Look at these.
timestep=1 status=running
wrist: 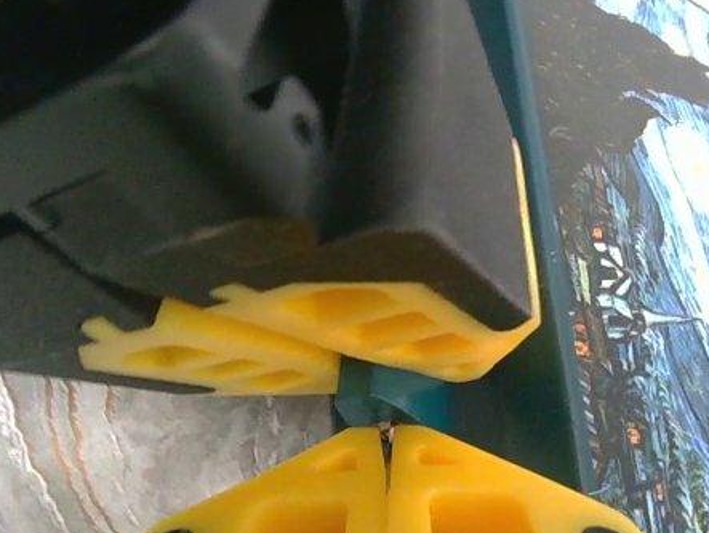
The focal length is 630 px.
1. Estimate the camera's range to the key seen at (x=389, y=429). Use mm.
91 millimetres.
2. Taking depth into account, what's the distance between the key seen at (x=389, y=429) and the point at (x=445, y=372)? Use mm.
12 millimetres.
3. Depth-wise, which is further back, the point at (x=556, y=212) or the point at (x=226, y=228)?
The point at (x=556, y=212).
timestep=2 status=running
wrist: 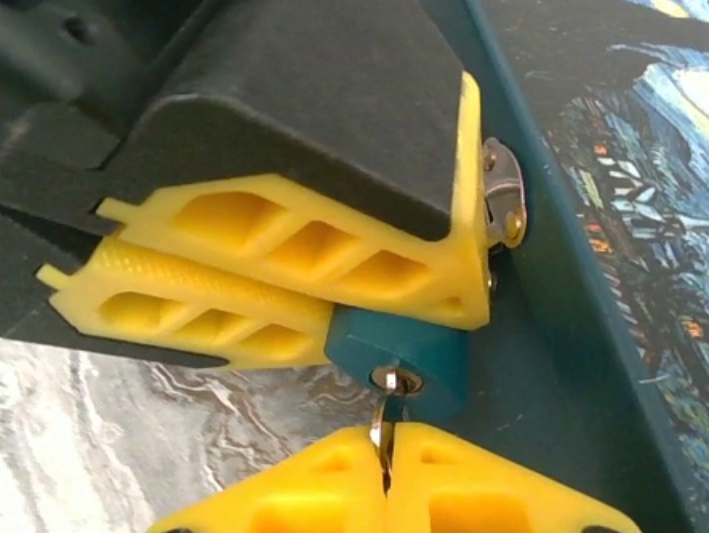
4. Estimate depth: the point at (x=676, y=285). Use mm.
106 millimetres.
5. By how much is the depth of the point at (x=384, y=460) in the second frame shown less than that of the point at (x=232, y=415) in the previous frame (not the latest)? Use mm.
66 millimetres.
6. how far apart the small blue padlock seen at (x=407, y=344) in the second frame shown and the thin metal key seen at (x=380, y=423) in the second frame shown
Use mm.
12 millimetres.
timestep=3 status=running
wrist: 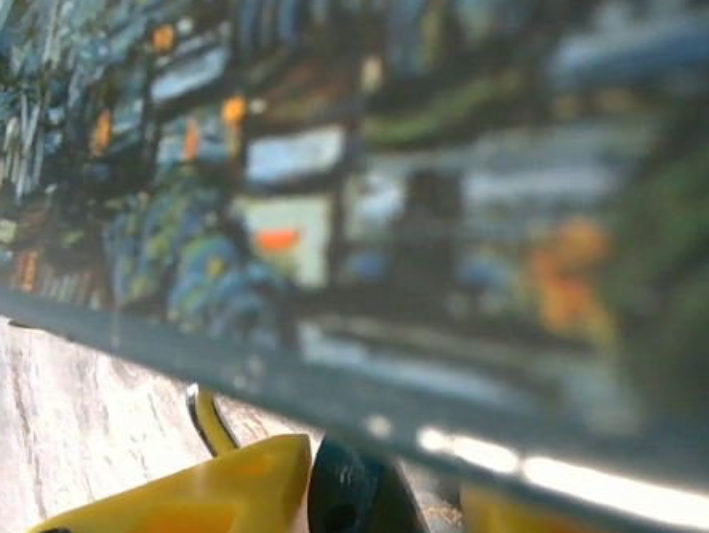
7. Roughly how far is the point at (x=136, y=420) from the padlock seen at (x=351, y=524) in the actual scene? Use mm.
159 millimetres.
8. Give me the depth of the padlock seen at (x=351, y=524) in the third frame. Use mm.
81 millimetres.
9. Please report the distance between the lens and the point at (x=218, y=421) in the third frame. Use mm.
173 millimetres.
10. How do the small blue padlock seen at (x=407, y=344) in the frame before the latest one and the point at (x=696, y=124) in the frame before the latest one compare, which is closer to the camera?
The small blue padlock seen at (x=407, y=344) in the frame before the latest one.
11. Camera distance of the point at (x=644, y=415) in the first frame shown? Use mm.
109 millimetres.
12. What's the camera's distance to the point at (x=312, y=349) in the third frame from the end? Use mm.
86 millimetres.
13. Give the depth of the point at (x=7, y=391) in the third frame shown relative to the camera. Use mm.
365 millimetres.
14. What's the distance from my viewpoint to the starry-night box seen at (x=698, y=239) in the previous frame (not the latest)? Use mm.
114 millimetres.
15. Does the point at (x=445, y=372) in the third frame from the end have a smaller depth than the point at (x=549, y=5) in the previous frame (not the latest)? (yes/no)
Yes.
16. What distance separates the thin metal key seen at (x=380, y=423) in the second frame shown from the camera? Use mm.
93 millimetres.
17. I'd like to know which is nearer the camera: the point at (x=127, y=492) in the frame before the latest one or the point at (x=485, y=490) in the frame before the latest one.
The point at (x=485, y=490) in the frame before the latest one.
